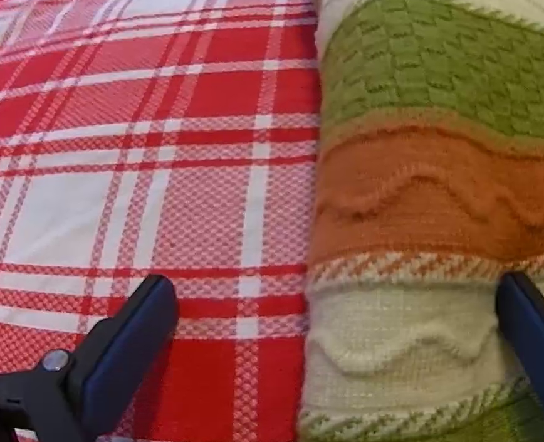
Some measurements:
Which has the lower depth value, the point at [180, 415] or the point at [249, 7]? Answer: the point at [180, 415]
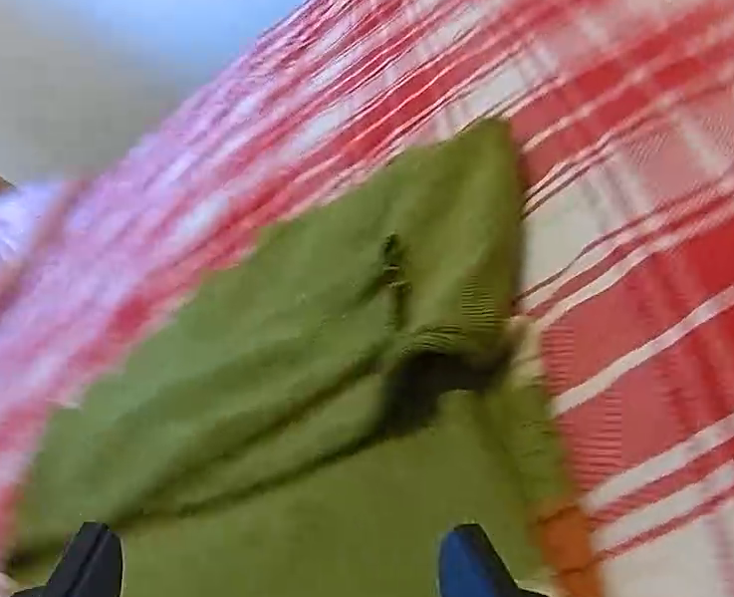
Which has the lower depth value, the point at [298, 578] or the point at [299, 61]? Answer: the point at [298, 578]
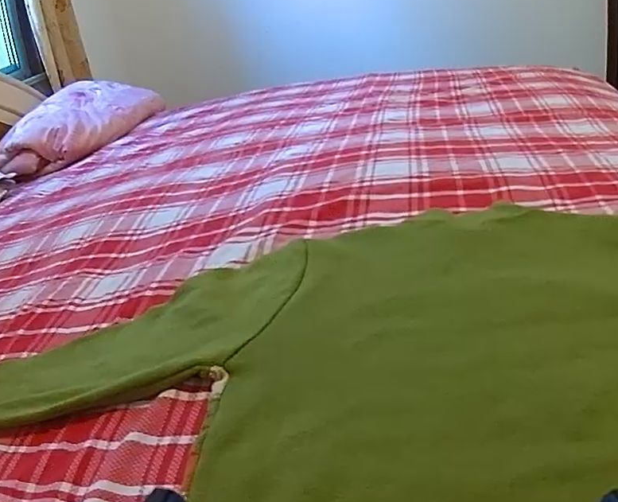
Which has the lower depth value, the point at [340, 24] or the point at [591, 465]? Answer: the point at [591, 465]
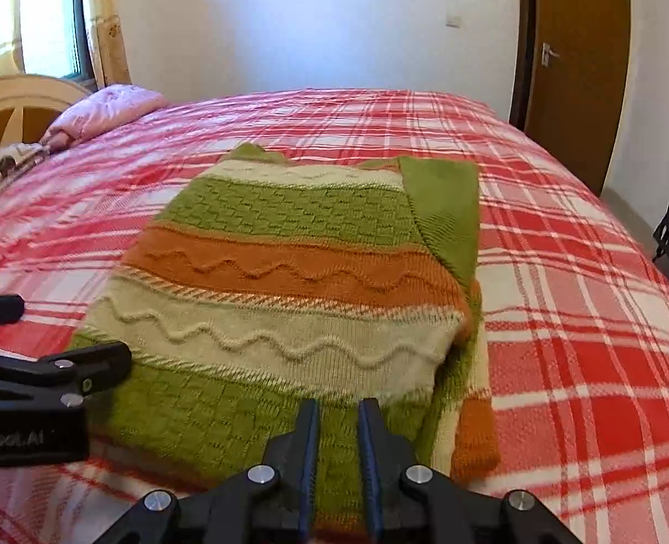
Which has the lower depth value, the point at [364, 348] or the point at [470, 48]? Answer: the point at [364, 348]
